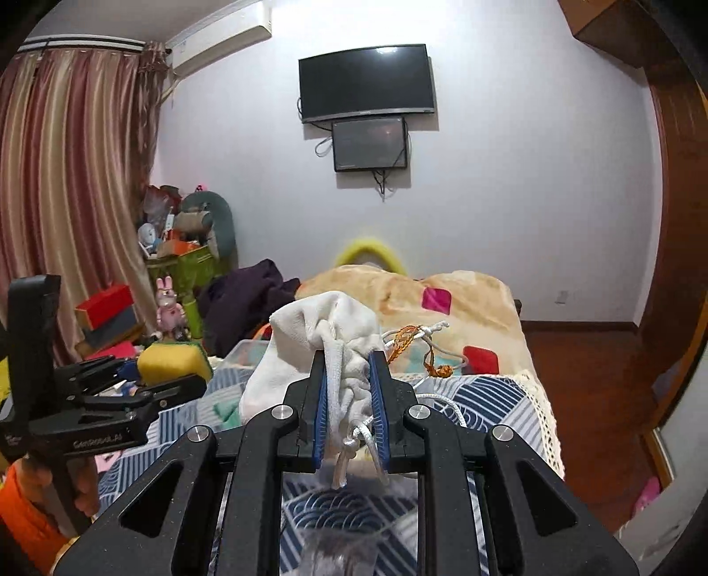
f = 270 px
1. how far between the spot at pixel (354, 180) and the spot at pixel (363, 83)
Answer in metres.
roughly 0.57 metres
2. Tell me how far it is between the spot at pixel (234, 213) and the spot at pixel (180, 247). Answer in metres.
Looks like 0.46 metres.
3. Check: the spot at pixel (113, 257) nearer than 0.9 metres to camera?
no
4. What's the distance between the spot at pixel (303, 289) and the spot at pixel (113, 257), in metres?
Close to 1.47 metres.
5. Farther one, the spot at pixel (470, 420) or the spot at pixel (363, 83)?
That's the spot at pixel (363, 83).
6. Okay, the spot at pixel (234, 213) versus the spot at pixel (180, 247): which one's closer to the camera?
The closer one is the spot at pixel (180, 247).
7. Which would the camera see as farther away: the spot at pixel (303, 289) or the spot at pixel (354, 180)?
The spot at pixel (354, 180) is farther.
